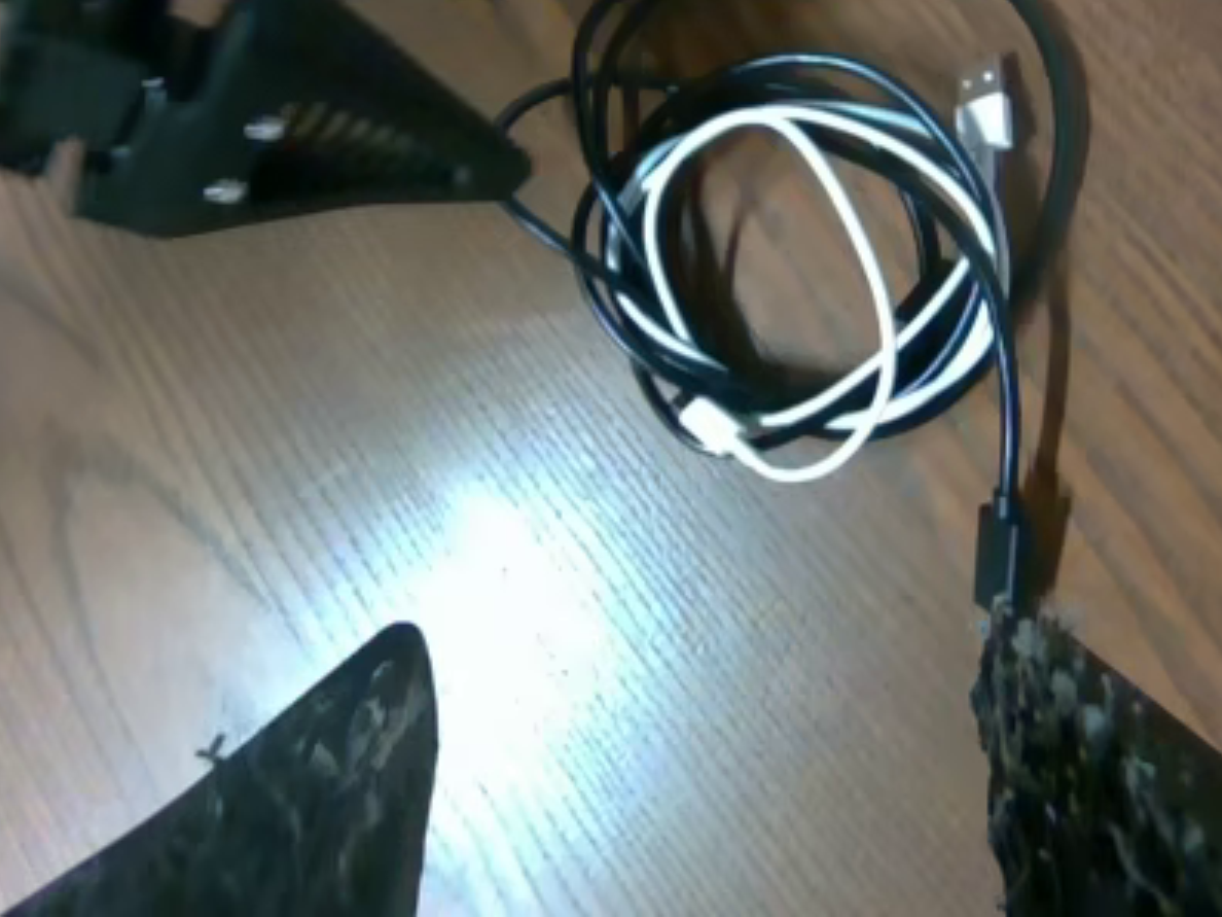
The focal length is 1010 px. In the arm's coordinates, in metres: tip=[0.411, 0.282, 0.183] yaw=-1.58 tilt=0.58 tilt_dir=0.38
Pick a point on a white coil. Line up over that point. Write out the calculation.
White coil: pixel (791, 473)
Spot straight below the gripper: (848, 551)
Error right in the picture ~ -0.015 m
Error up in the picture ~ 0.021 m
Picture right, in the arm's axes = (cos(yaw), sin(yaw)) = (cos(-1.58), sin(-1.58)) = (-0.009, -1.000)
Picture up, in the arm's axes = (-sin(yaw), cos(yaw)) = (1.000, -0.009)
Move = error right * picture right + error up * picture up = -0.015 * (-0.009, -1.000) + 0.021 * (1.000, -0.009) = (0.021, 0.015) m
New position = tip + move = (0.411, 0.282) + (0.021, 0.015) = (0.432, 0.297) m
Length of the move = sqrt(0.021**2 + 0.015**2) = 0.026 m
Lined up before moving (within 0.02 m)? 0.026 >= 0.02, so no
